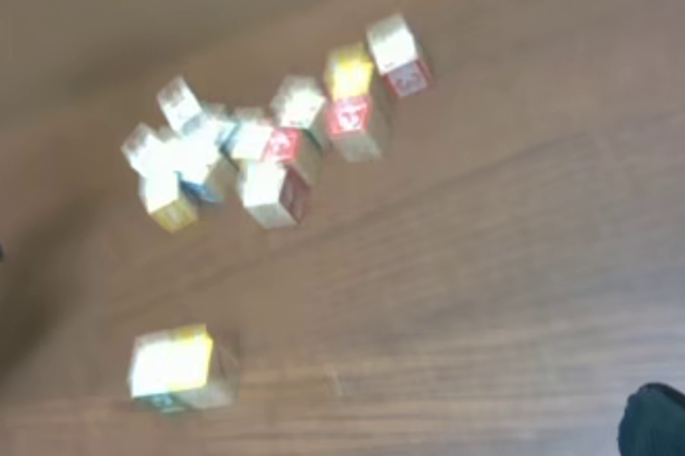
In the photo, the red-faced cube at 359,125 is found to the right of the gripper.
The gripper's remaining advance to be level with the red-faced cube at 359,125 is 14 in.
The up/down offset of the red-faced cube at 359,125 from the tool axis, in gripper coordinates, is 4 in down.
